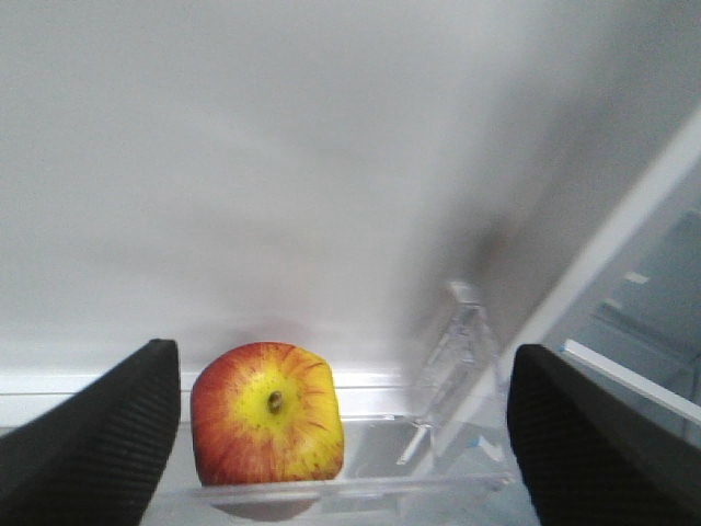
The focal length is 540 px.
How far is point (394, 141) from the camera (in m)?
0.206
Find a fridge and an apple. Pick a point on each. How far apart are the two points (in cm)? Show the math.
Fridge: pixel (408, 191), depth ≈ 22.2 cm
Apple: pixel (264, 404), depth ≈ 21.8 cm
Gap across the image ≈ 10.5 cm
Depth gap = 22.2 − 21.8 = 0.4 cm
Straight-line distance = √(gap across the image² + depth gap²) = √(10.5² + 0.4²) = 10.5 cm
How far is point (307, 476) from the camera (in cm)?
21.0
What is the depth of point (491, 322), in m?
0.253
